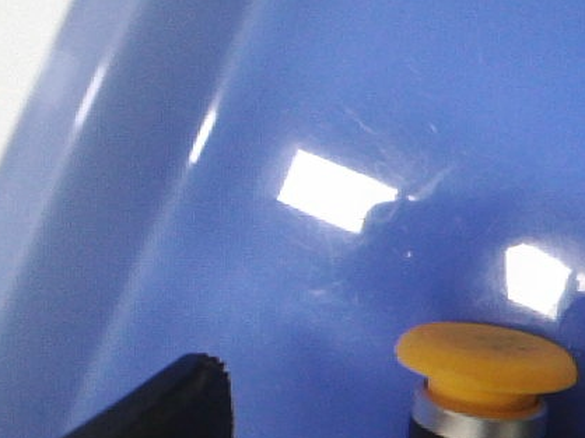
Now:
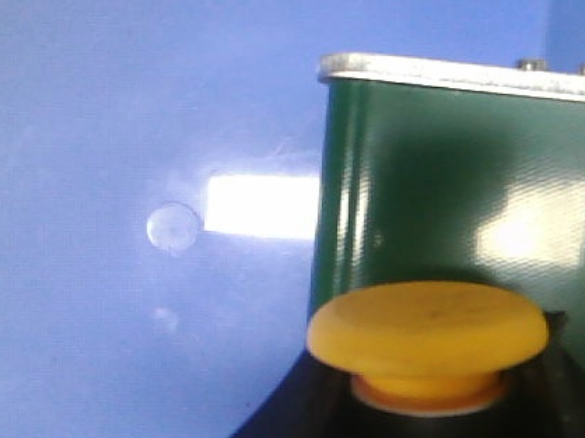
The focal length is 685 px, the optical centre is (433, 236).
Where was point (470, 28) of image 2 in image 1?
out of view
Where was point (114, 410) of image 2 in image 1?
out of view
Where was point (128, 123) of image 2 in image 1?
[581, 169]
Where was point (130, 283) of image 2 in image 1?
hidden
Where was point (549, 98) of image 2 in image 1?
out of view
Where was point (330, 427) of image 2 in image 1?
on the gripper
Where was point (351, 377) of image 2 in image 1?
on the gripper
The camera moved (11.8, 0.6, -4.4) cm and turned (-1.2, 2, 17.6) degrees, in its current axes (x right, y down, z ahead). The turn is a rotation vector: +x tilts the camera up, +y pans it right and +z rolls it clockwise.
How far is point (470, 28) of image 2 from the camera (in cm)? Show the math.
Match in image 1: out of view, so can't triangulate
Depth: about 21.6 cm
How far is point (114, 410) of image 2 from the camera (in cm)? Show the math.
Match in image 1: out of view, so can't triangulate
Depth: about 21.7 cm
